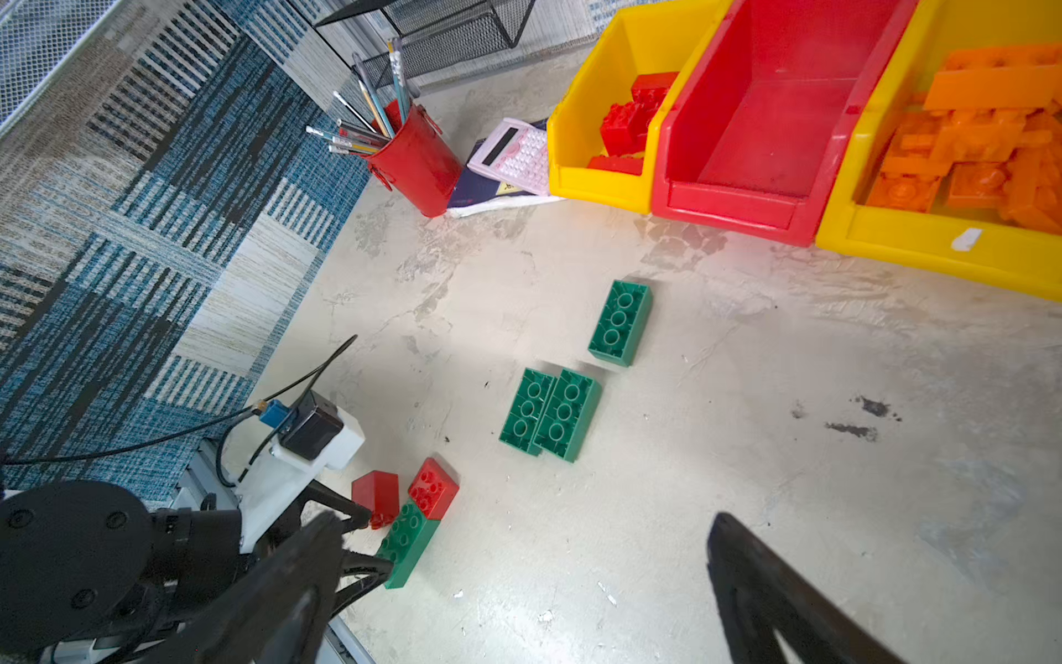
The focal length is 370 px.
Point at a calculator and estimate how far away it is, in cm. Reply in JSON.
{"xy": [510, 157], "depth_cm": 46.5}
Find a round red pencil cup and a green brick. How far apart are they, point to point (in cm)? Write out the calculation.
Round red pencil cup: at (415, 164), depth ~ 48.0 cm
Green brick: at (621, 323), depth ~ 30.6 cm
Difference across the image ~ 29.3 cm
Depth difference = 48.0 - 30.6 = 17.4 cm
Distance = sqrt(difference across the image**2 + depth difference**2) = sqrt(29.3**2 + 17.4**2) = 34.1 cm
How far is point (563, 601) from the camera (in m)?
0.268
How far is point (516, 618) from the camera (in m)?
0.280
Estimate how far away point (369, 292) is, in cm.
55.4
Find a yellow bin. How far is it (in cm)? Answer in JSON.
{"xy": [949, 240], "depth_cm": 20.7}
